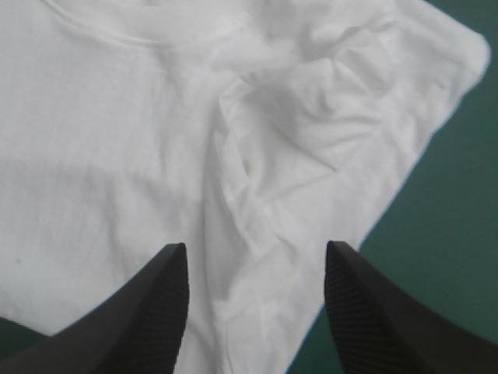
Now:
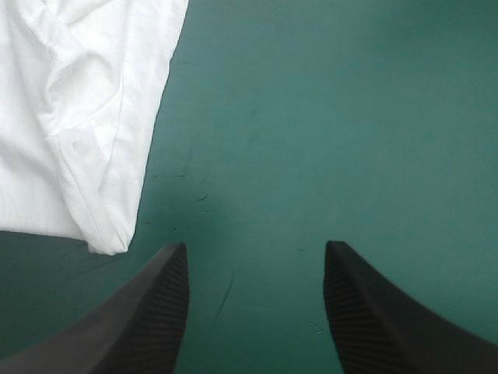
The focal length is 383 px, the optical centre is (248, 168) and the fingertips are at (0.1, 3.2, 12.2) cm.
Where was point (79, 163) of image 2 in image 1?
[239, 352]
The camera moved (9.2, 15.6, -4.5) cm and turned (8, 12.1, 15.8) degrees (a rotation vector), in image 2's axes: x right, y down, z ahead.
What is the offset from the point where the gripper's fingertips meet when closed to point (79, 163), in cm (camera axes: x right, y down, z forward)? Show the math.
Same point in image 1: (239, 352)
Lens distortion: small
Without the rotation = (239, 352) rotated by (-8, -12.1, -15.8) degrees = (217, 432)
Disparity in y = 432 - 163 = 269 px
Pixels from centre = 432 - 168 = 264 px
Depth = (focal length * move down - pixels from centre * move ahead) / disparity = (383 * 15.6 - 264 * (-4.5)) / 269 = (5974.8 - (-1188)) / 269 = 7162.8 / 269 = 26.6 cm
Right of the camera = (x - centre x) * depth / focal length = (79 - 248) * 26.6 / 383 = -11.7 cm
Down from the camera = (y - centre y) * depth / focal length = (163 - 168) * 26.6 / 383 = -0.3 cm
From the fingertips = (right, down, depth) - fingertips = (-11.7, -0.3, 26.6) - (0.1, 3.2, 12.2) = (-11.8, -3.5, 14.4) cm
If I closed now, would that point be between the fingertips? no
